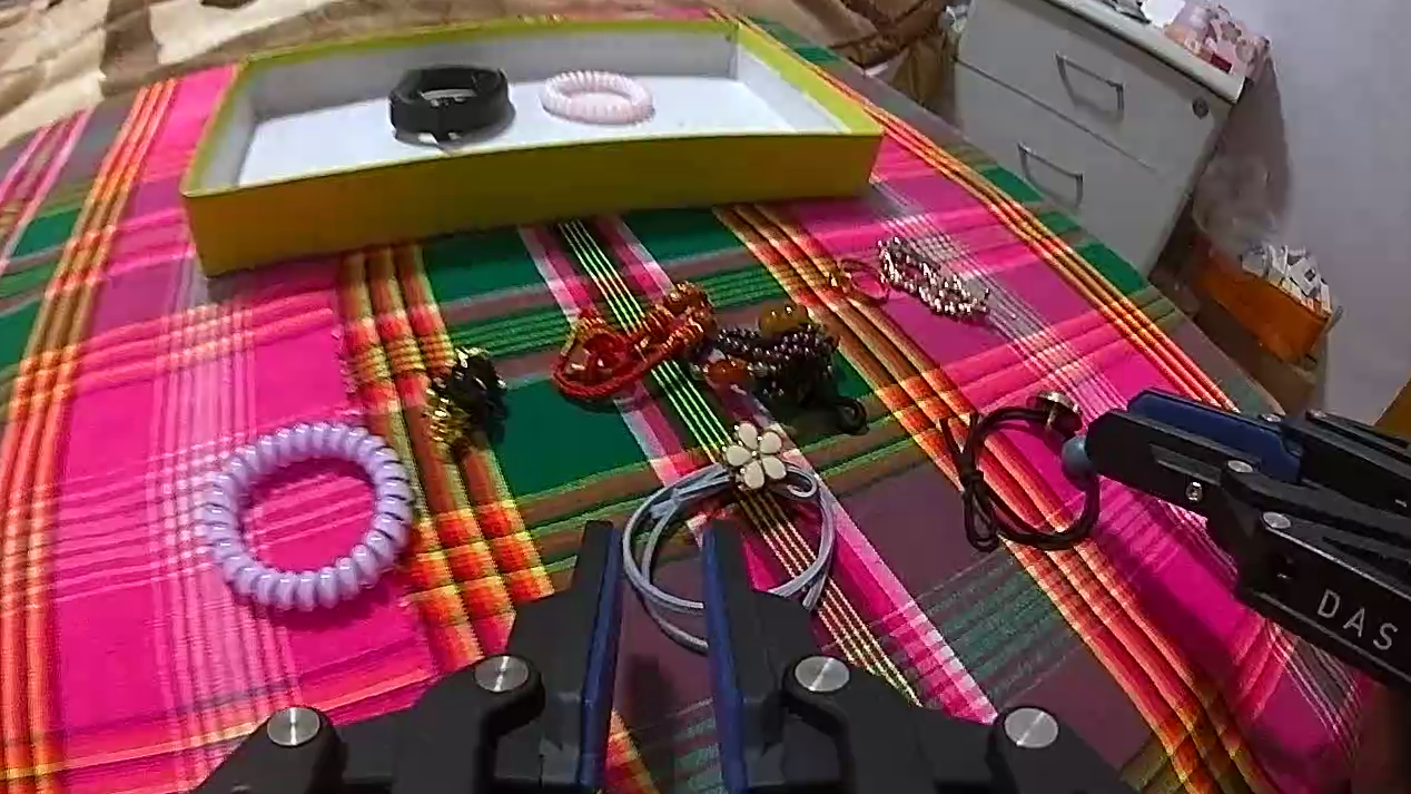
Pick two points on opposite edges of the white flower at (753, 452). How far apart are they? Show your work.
Real size: about 1.6 cm
Edges: (739, 422), (768, 482)
Size in the image = sqrt((768 - 739)^2 + (482 - 422)^2) = 67 px
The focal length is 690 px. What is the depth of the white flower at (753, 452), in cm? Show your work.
Distance from the camera = focal length * real size / size in the image = 690 * 1.6 / 67 = 16.5 cm
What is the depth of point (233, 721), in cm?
10.8
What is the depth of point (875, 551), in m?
0.164
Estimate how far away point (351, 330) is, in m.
0.195
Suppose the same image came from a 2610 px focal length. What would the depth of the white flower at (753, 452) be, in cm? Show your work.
Distance from the camera = focal length * real size / size in the image = 2610 * 1.6 / 67 = 62.3 cm
